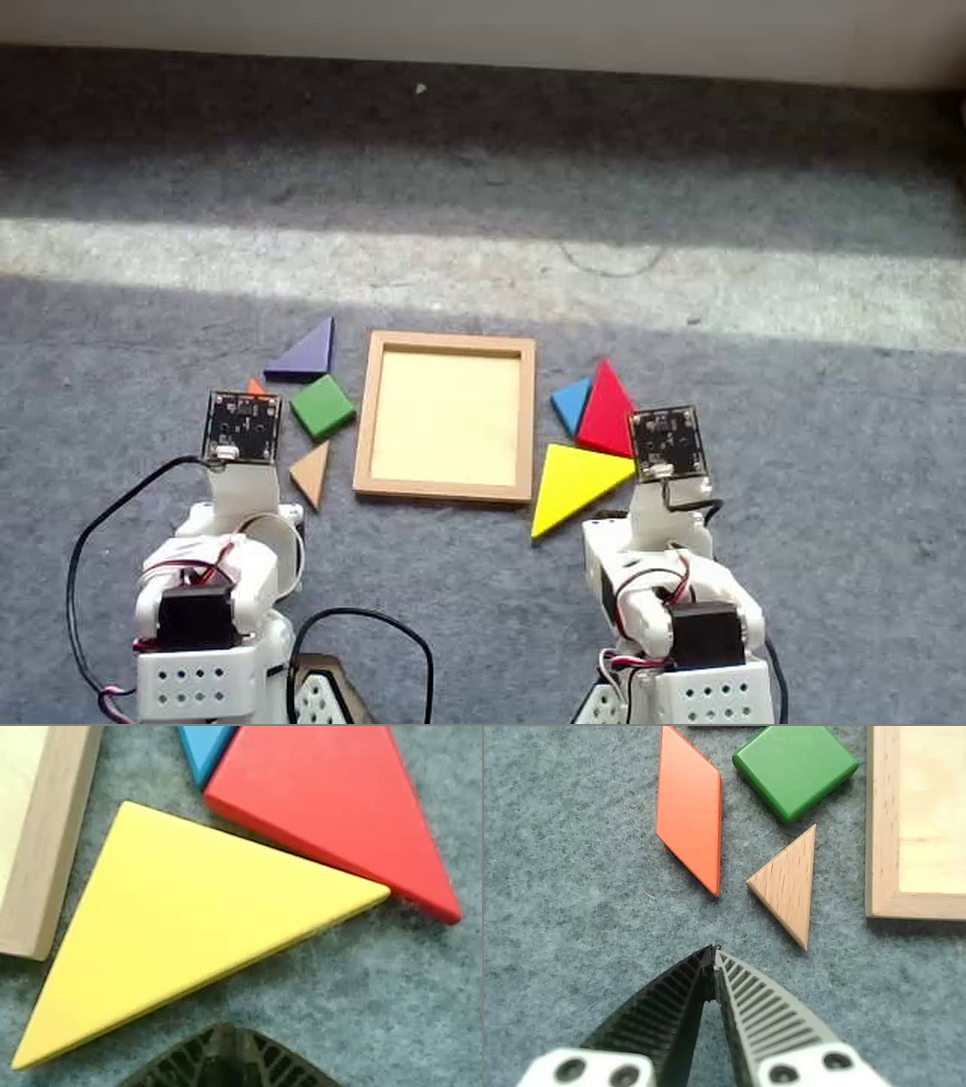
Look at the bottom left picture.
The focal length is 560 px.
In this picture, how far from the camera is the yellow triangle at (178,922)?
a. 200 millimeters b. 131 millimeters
b
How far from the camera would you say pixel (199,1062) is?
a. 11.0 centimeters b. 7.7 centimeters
a
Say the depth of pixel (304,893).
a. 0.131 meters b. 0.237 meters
a
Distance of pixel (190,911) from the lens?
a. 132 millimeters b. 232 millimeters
a
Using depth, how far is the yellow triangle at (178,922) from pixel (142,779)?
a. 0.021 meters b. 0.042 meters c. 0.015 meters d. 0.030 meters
b
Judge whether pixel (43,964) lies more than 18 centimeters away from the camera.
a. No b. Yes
a
